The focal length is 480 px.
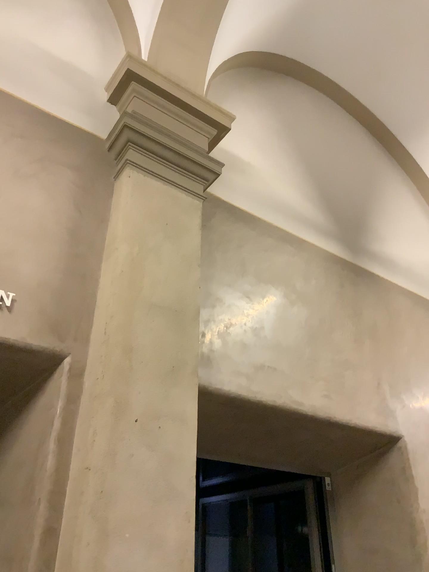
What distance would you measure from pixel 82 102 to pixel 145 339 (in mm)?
1702

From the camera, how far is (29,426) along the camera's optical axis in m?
2.21

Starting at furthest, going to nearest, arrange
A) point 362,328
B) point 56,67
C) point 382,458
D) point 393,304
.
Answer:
point 393,304, point 362,328, point 382,458, point 56,67

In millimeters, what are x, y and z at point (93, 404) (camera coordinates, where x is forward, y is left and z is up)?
(2162, 543, -564)

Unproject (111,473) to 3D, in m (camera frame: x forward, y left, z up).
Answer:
(1.96, 0.42, -0.80)

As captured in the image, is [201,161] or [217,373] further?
[201,161]

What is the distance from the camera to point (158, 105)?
321 cm

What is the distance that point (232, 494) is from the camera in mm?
4309

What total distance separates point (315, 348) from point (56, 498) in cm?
201

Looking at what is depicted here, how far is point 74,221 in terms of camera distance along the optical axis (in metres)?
2.64

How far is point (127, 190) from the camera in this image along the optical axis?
2760 mm

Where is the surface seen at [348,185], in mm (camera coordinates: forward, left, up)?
(4816, -1364, 957)

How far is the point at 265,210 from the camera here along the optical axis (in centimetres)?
379

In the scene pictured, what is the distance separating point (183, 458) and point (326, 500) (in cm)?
198

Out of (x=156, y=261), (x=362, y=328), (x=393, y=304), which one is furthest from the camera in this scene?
(x=393, y=304)

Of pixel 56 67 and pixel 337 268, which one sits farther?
pixel 337 268

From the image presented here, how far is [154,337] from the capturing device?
7.86 ft

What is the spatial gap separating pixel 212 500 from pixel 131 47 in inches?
156

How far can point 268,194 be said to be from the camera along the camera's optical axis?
3.91 meters

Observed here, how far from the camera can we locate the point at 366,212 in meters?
4.84

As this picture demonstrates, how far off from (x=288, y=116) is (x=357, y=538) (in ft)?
12.3

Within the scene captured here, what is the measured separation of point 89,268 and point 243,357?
108 centimetres

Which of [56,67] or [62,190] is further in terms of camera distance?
[56,67]
